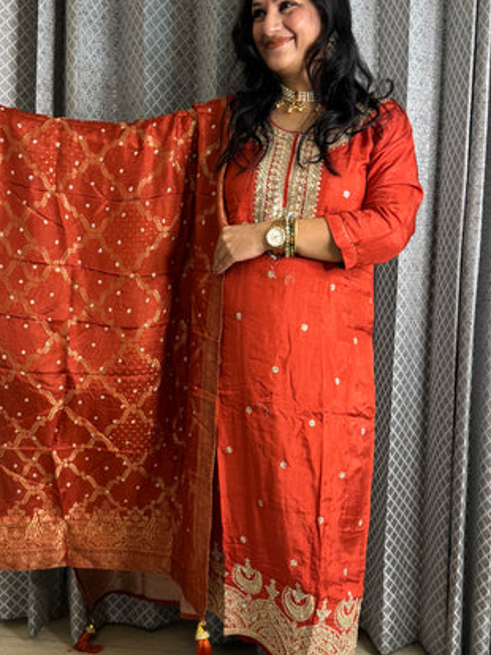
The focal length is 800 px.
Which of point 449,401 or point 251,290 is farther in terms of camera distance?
point 449,401

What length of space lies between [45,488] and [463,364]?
1021 millimetres

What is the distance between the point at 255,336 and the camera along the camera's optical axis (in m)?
1.50

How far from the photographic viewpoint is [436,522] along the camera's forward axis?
1987mm

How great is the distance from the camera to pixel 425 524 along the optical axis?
6.67 ft

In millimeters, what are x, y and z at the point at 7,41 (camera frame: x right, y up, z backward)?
(-596, 714, -2033)

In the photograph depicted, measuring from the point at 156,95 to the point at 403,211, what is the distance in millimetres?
845

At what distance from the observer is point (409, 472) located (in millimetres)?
2010

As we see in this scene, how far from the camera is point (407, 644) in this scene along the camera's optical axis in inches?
83.7

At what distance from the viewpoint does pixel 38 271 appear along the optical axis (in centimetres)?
179

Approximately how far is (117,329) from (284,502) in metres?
0.58

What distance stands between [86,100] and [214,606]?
49.5 inches

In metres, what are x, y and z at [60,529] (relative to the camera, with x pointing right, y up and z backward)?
(-0.43, -0.47, -1.87)

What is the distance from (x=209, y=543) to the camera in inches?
63.8

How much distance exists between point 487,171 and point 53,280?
3.42 feet

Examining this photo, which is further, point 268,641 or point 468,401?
point 468,401

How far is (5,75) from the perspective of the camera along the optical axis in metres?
2.04

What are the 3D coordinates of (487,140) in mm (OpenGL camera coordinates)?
(566, 439, -1874)

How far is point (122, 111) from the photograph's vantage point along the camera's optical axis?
2.06 metres

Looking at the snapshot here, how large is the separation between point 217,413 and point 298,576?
1.13ft

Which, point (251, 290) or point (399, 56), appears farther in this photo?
point (399, 56)
